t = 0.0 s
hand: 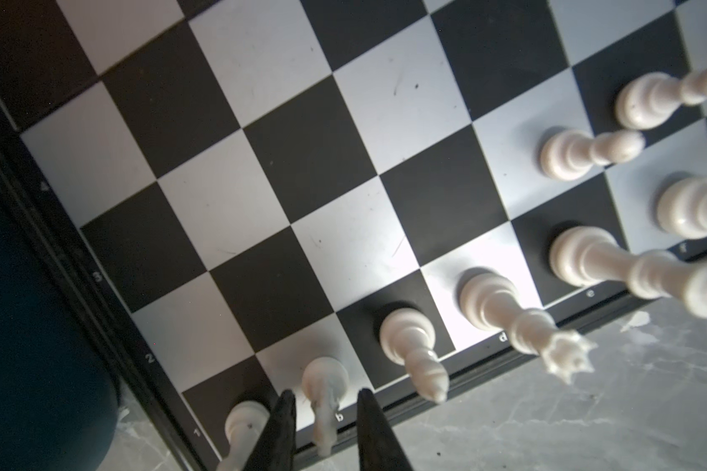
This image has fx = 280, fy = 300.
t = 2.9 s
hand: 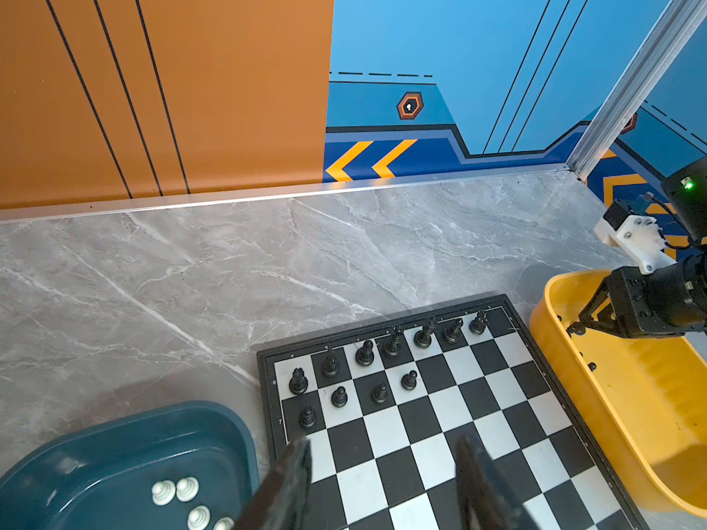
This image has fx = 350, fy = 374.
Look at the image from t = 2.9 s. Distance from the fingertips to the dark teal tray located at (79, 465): 11.7 inches.
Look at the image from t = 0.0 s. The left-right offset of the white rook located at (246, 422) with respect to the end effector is 1.2 inches left.
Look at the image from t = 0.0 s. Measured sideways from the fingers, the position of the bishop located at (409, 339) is 1.1 inches right.
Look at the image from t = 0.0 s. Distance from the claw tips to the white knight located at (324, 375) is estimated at 0.5 inches.
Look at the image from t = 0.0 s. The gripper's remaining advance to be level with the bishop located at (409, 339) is 0.4 inches.
